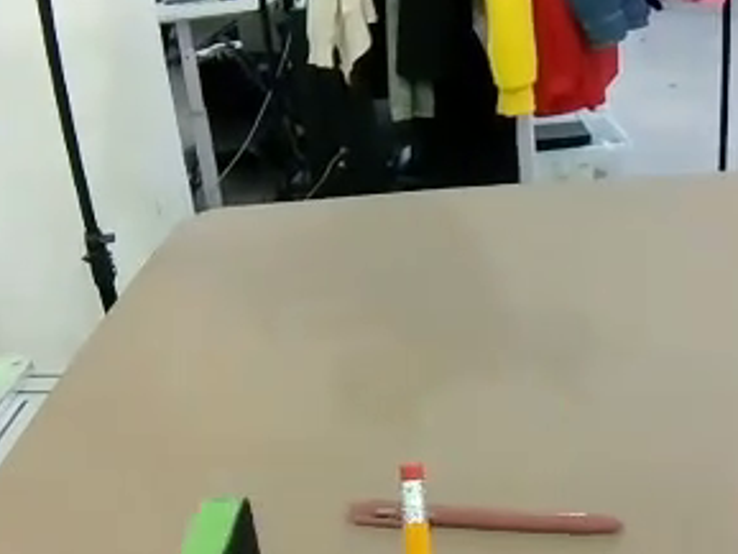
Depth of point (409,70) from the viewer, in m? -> 1.80 m.
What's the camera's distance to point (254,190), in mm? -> 3429 mm.
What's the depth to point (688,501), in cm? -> 45 cm.
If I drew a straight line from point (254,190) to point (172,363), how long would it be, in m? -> 2.81 m.
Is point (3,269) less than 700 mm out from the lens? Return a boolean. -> False
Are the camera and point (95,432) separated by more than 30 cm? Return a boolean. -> True
